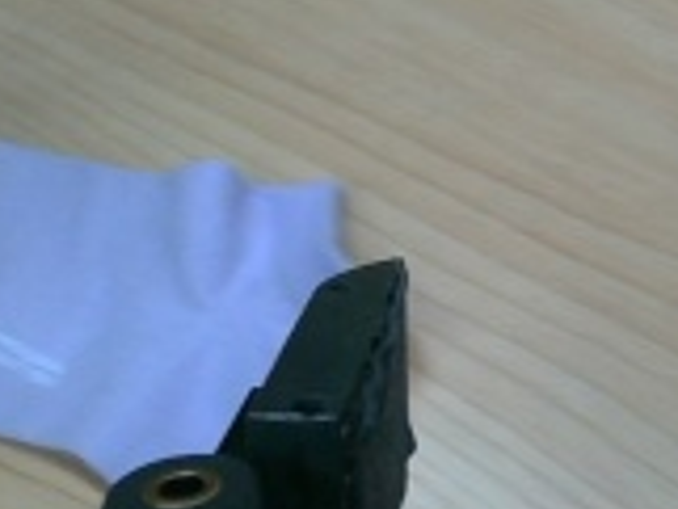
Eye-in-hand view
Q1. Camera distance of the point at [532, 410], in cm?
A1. 18.9 cm

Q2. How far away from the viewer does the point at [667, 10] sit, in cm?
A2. 25.5 cm

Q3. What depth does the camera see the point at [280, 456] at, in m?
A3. 0.076 m

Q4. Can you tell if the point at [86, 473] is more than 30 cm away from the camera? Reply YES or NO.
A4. NO

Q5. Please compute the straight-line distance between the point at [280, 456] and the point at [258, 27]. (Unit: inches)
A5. 9.4 in

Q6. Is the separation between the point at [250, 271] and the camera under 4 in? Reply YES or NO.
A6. NO

